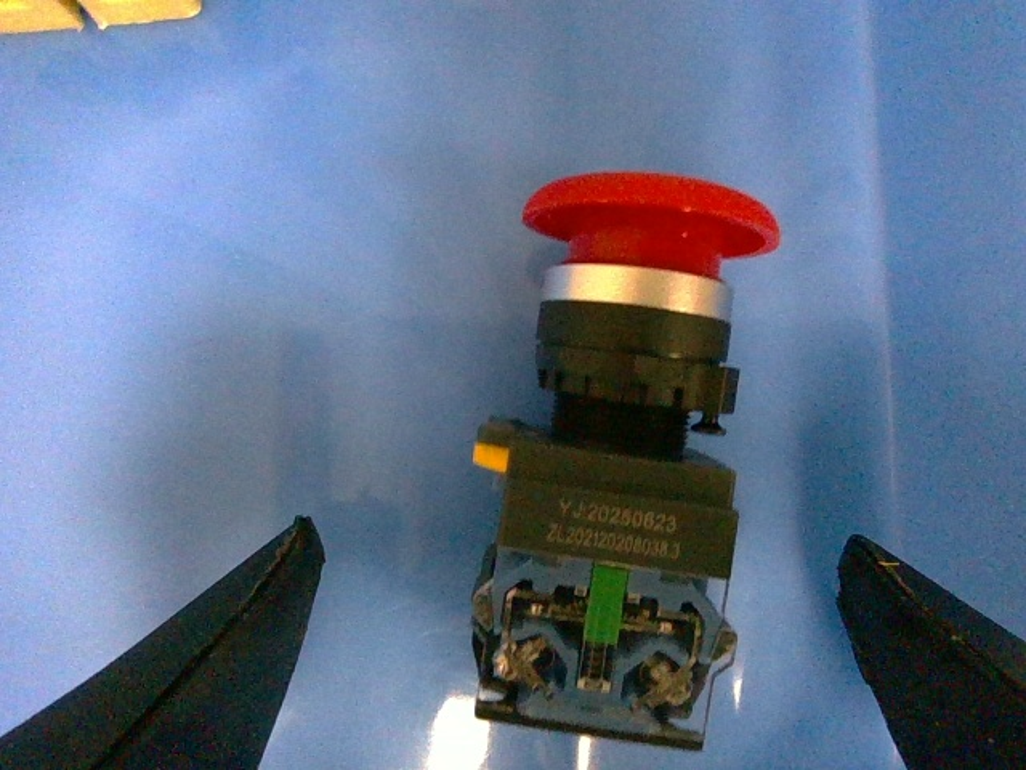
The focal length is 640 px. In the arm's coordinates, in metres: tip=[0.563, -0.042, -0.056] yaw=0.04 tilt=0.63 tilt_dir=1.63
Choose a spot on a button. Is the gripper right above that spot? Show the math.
Button: pixel (618, 483)
Where the gripper would land: (568, 529)
Error right in the picture: about 0.005 m
Error up in the picture: about 0.008 m
Picture right, in the arm's axes = (cos(yaw), sin(yaw)) = (cos(0.04), sin(0.04)) = (0.999, 0.040)
Picture up, in the arm's axes = (-sin(yaw), cos(yaw)) = (-0.040, 0.999)
Move = error right * picture right + error up * picture up = 0.005 * (0.999, 0.040) + 0.008 * (-0.040, 0.999) = (0.005, 0.008) m
Goal = tip + move = (0.563, -0.042) + (0.005, 0.008) = (0.568, -0.034) m
Length of the move = sqrt(0.005^2 + 0.008^2) = 0.009 m
Lined up (within 0.02 m)? 0.009 < 0.02, so yes
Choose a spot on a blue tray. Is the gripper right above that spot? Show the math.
Blue tray: pixel (242, 321)
Where the gripper would land: (568, 529)
Error right in the picture: about -0.062 m
Error up in the picture: about 0.036 m
Picture right, in the arm's axes = (cos(yaw), sin(yaw)) = (cos(0.04), sin(0.04)) = (0.999, 0.040)
Picture up, in the arm's axes = (-sin(yaw), cos(yaw)) = (-0.040, 0.999)
Move = error right * picture right + error up * picture up = -0.062 * (0.999, 0.040) + 0.036 * (-0.040, 0.999) = (-0.063, 0.033) m
Goal = tip + move = (0.563, -0.042) + (-0.063, 0.033) = (0.500, -0.009) m
Length of the move = sqrt((-0.063)^2 + 0.033^2) = 0.071 m
Lined up (within 0.02 m)? 0.071 >= 0.02, so no
